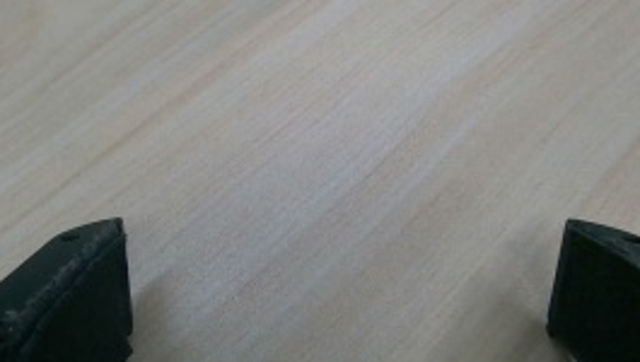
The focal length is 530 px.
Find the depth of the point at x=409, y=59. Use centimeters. Maybe 14.0 cm.
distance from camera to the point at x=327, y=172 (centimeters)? Approximately 12.2 cm.
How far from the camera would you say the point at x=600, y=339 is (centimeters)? It's about 8.1 cm away.
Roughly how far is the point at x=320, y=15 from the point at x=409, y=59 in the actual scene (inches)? About 1.1 in, straight-line.
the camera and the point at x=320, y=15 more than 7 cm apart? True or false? True
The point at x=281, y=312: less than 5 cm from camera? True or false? False
